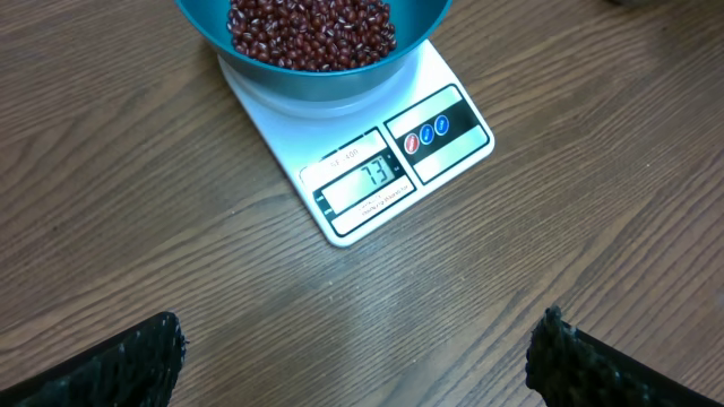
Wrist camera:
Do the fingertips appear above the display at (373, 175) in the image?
No
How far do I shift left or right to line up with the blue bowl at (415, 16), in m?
Right by 0.036 metres
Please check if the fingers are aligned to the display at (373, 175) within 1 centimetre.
No
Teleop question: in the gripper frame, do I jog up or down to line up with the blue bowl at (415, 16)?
Up
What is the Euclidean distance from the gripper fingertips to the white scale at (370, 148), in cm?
18.8 centimetres
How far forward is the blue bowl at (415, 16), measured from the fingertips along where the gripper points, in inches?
8.4 inches
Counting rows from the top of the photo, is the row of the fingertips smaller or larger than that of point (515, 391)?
Smaller
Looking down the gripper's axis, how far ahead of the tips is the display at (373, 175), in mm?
177 millimetres
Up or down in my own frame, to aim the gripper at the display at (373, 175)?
Down
